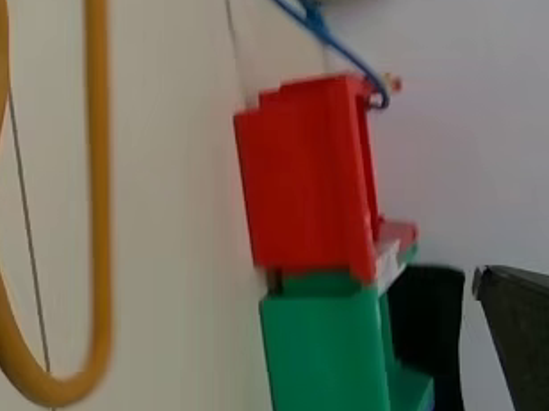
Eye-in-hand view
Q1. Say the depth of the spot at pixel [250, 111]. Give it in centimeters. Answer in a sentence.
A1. The spot at pixel [250, 111] sits about 44.5 centimeters away.

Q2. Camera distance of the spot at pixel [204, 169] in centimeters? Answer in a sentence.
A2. I'd estimate 41.6 centimeters.

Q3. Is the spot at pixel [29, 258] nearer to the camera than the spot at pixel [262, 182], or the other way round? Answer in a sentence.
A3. The spot at pixel [29, 258] is nearer.

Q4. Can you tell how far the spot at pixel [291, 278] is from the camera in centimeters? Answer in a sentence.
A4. It's about 47.2 centimeters away.

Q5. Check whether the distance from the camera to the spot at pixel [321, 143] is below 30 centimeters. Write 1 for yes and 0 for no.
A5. 0

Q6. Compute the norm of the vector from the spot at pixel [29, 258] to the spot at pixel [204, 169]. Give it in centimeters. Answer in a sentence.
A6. The distance is about 17.0 centimeters.

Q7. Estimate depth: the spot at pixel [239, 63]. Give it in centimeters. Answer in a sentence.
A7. The spot at pixel [239, 63] sits about 47.0 centimeters away.

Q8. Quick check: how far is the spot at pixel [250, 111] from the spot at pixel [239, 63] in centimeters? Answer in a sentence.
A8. That's roughly 4.4 centimeters.

